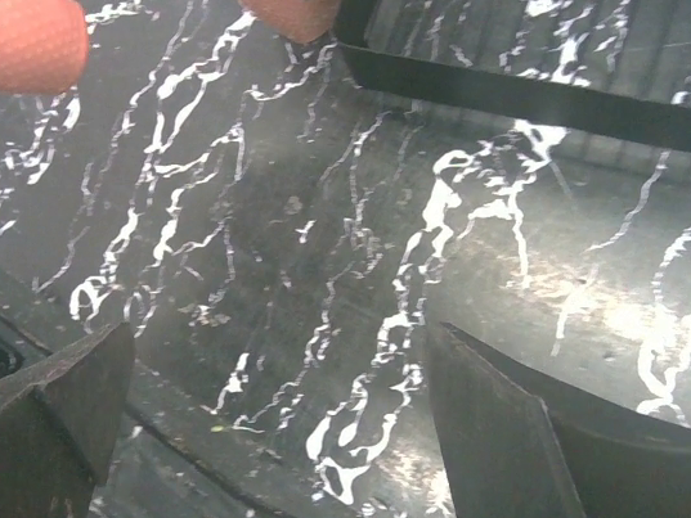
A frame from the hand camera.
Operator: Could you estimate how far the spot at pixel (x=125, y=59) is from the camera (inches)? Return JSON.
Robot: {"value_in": 16.6}
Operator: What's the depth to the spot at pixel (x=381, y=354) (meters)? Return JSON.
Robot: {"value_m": 0.333}
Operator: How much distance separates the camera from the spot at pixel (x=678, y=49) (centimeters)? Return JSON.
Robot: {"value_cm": 32.4}
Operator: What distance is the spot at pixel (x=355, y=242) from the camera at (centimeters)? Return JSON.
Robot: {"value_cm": 34.9}
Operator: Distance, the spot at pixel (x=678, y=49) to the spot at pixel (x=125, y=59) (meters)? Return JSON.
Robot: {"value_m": 0.369}
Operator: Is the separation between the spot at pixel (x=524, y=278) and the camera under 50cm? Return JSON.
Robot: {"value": true}
